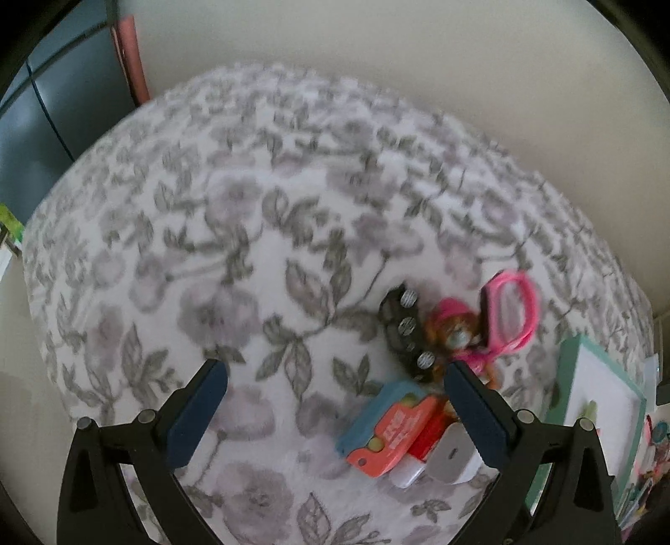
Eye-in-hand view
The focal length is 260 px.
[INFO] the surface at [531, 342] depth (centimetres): 20
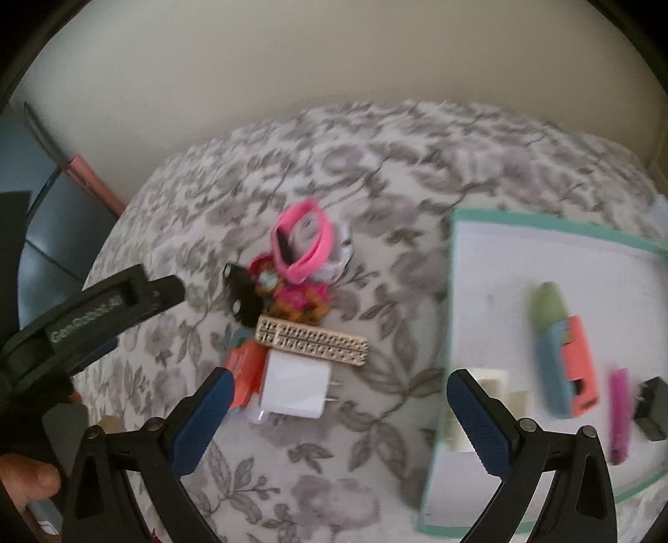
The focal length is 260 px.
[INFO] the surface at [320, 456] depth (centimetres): 16
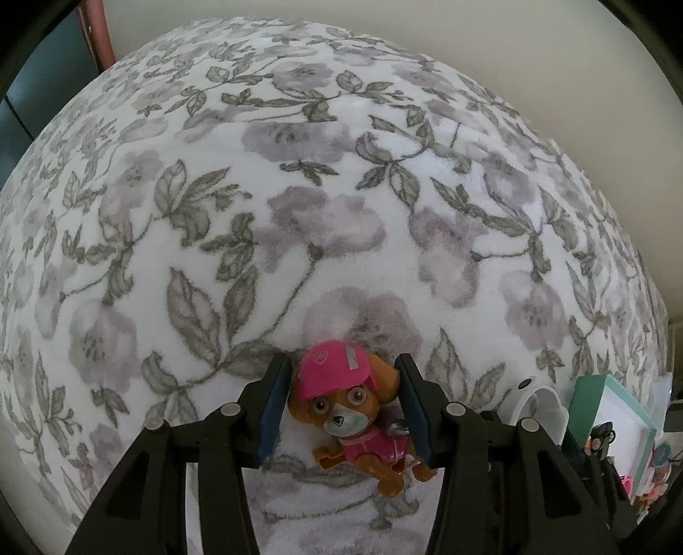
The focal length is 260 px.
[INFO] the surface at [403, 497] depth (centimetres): 11
